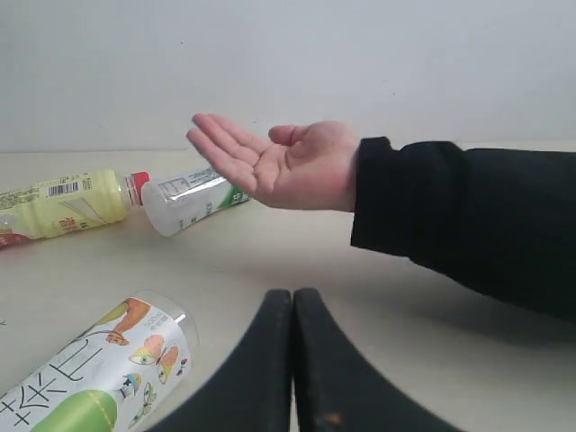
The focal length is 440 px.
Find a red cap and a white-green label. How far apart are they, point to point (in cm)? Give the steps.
Red cap: at (139, 186), depth ≈ 53.5 cm
White-green label: at (190, 200), depth ≈ 48.7 cm
Difference across the image ≈ 7.3 cm
Depth difference = 53.5 - 48.7 = 4.8 cm
Total distance = √(difference across the image² + depth difference²) = √(7.3² + 4.8²) = 8.7 cm
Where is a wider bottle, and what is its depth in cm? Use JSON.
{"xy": [100, 373], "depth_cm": 27.4}
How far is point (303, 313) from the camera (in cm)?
10.1
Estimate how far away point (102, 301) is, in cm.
42.2
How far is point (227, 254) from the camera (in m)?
0.474
